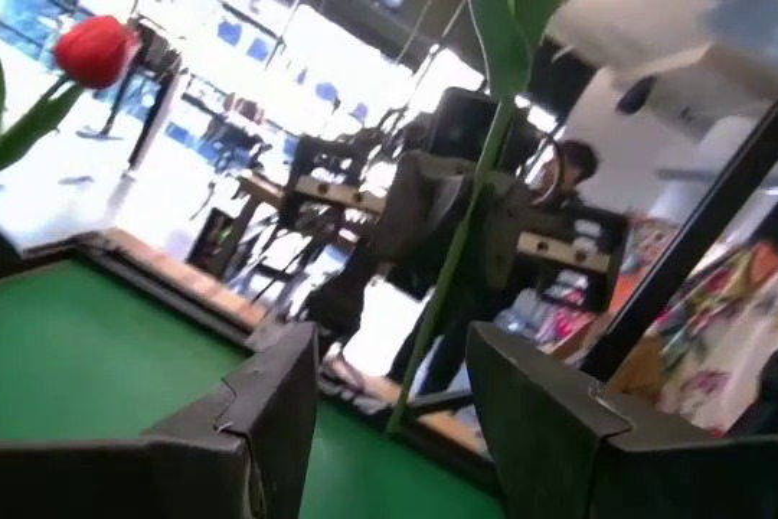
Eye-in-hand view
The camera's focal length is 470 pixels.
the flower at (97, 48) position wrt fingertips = left 149mm, up 80mm, forward 180mm
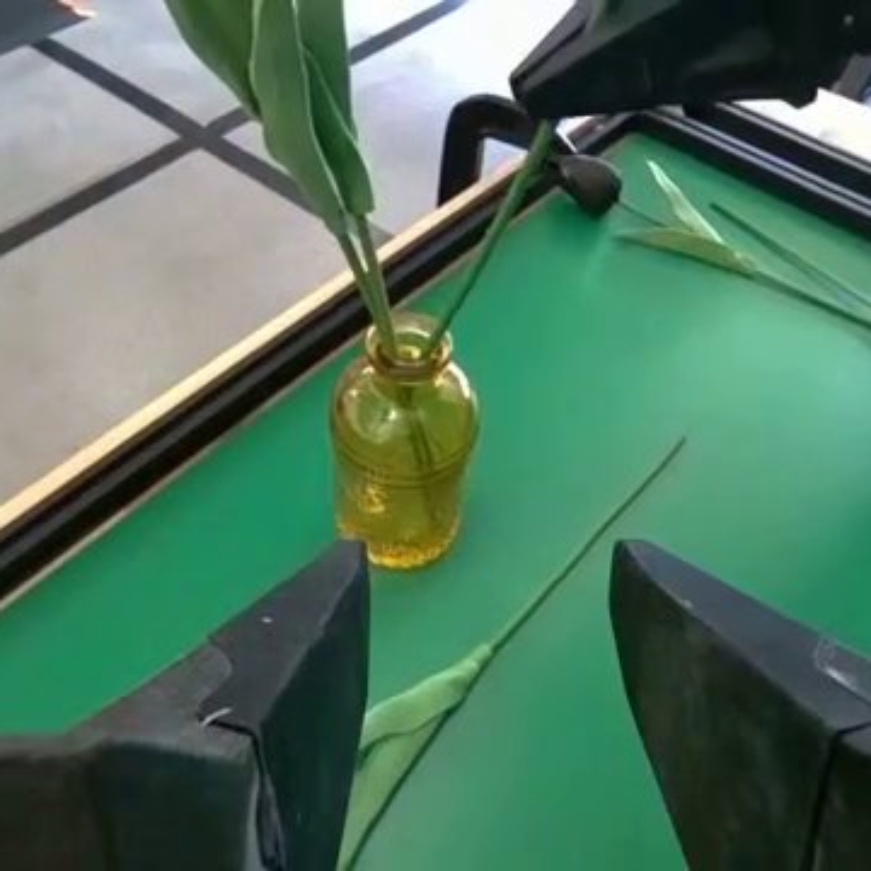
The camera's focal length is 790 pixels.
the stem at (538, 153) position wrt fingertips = right 27mm, up 57mm, forward 168mm
